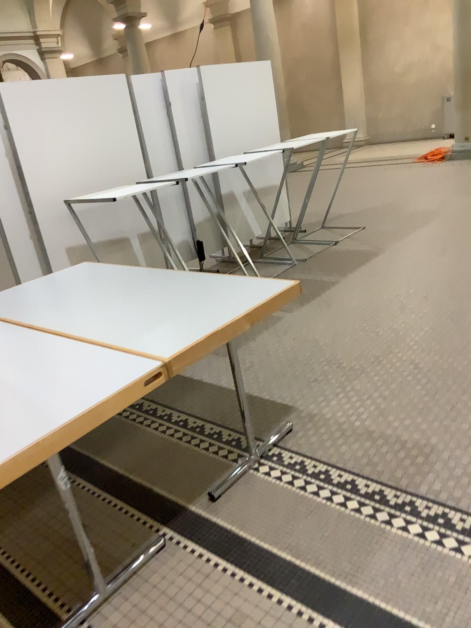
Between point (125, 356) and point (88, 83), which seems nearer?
point (125, 356)

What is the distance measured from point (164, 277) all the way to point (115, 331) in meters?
0.65

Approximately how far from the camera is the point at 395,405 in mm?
2615

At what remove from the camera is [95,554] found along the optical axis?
199 centimetres

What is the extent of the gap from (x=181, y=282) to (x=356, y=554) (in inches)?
55.7

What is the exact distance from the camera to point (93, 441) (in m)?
2.73

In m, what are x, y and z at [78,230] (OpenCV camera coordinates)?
(-1.23, -0.60, 4.11)

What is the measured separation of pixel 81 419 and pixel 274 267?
3.56m

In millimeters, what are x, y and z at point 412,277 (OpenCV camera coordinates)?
(1439, -242, 4227)

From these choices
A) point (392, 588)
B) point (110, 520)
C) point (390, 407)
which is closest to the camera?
point (392, 588)

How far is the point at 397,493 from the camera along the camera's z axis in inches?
80.4

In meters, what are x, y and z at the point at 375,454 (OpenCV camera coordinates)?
(0.62, 0.64, 2.29)

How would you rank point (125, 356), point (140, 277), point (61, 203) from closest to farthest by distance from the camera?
point (125, 356)
point (140, 277)
point (61, 203)

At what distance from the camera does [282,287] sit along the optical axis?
7.59 feet

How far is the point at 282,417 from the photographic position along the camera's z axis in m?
2.68

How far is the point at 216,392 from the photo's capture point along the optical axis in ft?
10.1

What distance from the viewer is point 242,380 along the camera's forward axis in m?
3.08

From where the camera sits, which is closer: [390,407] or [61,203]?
[390,407]

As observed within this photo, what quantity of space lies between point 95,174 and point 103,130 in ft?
1.22

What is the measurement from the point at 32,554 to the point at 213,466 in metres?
0.82

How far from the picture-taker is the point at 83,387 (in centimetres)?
172

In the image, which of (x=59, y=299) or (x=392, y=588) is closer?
(x=392, y=588)

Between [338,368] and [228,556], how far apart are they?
144 cm
